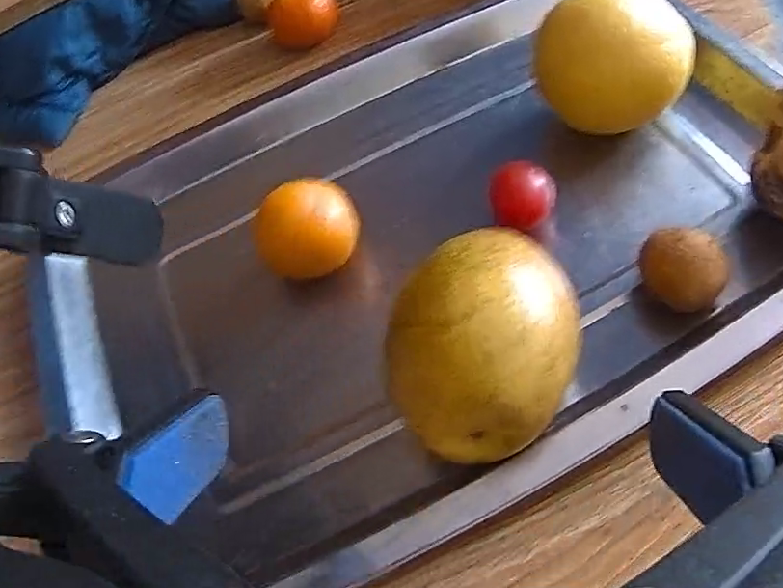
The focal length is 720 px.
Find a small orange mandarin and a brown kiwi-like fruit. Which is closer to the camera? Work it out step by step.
Small orange mandarin: at (305, 227), depth: about 23.5 cm
Brown kiwi-like fruit: at (685, 269), depth: about 20.9 cm
Comparison: 20.9 < 23.5
Closer to the camera: brown kiwi-like fruit
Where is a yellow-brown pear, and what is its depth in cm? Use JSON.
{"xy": [483, 343], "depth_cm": 17.0}
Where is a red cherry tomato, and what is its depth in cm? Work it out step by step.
Position in the image: (522, 193)
Edge pixels: (489, 183), (554, 210)
Span in pixels = sqrt((554 - 489)^2 + (210 - 183)^2) = 70 px
Actual span: about 2.4 cm
Distance from the camera = focal length * actual span / span in pixels = 720 * 2.4 / 70 = 24.7 cm
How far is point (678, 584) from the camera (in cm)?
6.0
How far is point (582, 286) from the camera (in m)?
0.236
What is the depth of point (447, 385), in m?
0.171
